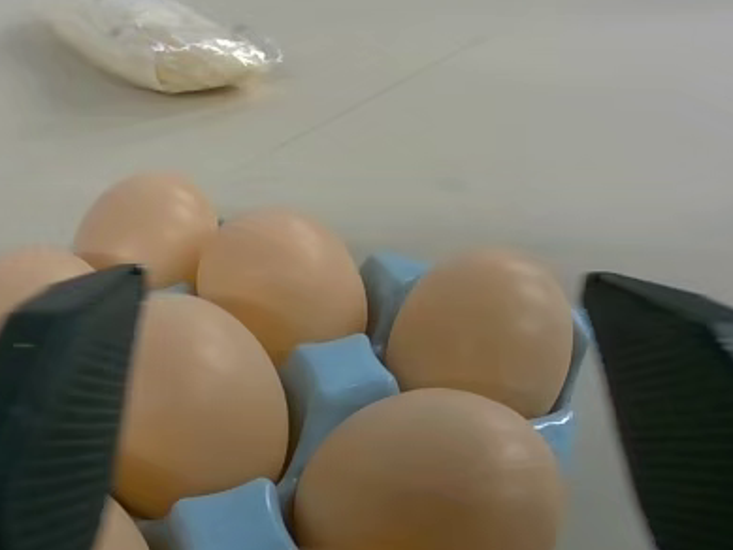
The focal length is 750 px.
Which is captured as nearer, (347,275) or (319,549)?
(319,549)

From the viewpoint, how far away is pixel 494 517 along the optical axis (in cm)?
13.0

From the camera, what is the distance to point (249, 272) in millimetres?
188

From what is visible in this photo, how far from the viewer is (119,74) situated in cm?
40.6

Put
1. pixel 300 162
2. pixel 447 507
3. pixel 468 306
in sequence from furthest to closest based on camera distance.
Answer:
pixel 300 162, pixel 468 306, pixel 447 507

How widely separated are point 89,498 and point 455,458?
7.3 centimetres

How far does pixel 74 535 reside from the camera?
0.074 m

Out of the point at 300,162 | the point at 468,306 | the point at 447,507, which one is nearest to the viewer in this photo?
the point at 447,507

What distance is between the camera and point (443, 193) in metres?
0.314

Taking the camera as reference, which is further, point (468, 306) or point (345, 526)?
point (468, 306)

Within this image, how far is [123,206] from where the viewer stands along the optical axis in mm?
215

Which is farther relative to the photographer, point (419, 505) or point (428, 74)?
point (428, 74)

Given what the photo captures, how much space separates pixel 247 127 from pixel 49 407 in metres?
0.318

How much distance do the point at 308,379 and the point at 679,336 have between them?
0.341 ft

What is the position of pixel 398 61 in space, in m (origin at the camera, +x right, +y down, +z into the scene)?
(0.019, -0.132, 0.455)

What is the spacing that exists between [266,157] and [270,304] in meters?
0.172

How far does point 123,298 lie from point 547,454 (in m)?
0.085

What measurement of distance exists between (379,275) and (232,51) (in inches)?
9.11

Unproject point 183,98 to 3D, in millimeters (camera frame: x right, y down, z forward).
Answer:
(-101, -97, 400)

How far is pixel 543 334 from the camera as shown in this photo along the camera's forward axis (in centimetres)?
18.0

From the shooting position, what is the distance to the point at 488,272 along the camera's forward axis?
18.3cm

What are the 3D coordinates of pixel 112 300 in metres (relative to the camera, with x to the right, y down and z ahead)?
(-0.031, 0.003, 0.088)

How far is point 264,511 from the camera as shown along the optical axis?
13.7cm
